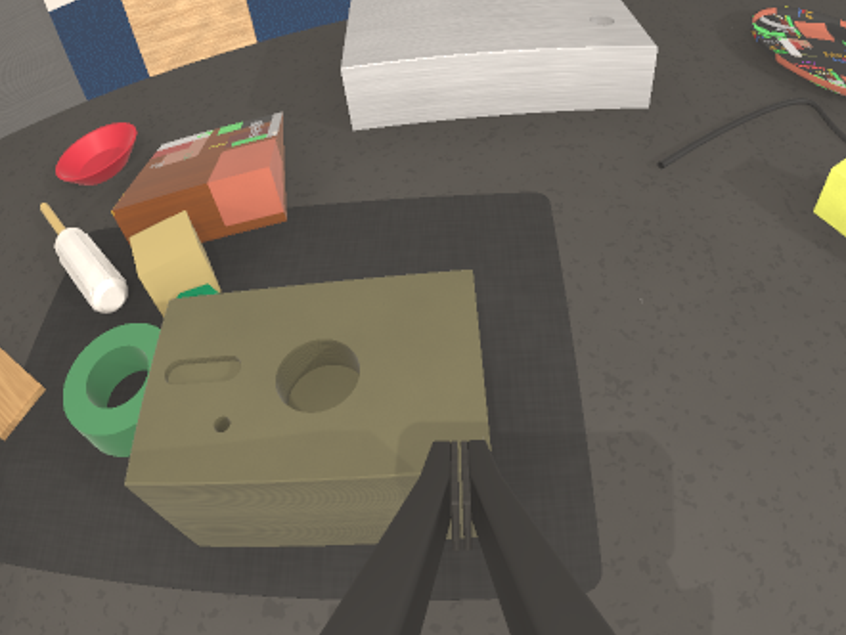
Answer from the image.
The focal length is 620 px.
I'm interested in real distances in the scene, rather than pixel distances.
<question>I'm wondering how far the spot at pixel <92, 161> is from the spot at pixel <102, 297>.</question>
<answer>16 centimeters</answer>
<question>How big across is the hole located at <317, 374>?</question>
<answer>3 centimeters</answer>
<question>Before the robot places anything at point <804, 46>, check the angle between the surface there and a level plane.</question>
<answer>0 degrees</answer>
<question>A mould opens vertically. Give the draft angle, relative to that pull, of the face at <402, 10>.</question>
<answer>90 degrees</answer>
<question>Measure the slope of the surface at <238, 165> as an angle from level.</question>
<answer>17 degrees</answer>
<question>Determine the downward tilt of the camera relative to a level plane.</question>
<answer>51 degrees</answer>
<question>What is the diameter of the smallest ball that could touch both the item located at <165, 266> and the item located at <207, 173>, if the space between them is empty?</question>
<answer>1 centimeter</answer>
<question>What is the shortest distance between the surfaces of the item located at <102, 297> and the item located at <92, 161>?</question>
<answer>2 centimeters</answer>
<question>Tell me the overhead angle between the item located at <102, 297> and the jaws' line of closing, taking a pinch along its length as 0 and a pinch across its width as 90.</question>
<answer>43 degrees</answer>
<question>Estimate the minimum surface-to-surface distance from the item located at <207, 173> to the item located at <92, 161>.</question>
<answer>2 centimeters</answer>
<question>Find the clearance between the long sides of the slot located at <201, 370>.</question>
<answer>1 centimeter</answer>
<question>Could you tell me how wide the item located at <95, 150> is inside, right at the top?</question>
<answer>6 centimeters</answer>
